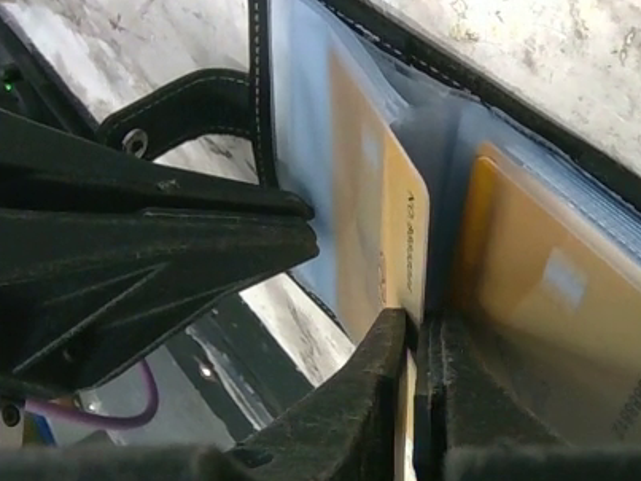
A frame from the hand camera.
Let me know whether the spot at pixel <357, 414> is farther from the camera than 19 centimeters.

no

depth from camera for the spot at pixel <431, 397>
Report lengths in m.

0.094 meters

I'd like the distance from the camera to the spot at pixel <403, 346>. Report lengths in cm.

12.2 centimeters

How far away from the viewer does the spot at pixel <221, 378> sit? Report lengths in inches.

13.8 inches

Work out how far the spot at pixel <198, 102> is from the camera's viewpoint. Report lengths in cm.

20.2 centimeters

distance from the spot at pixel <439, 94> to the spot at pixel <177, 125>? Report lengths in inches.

3.8 inches

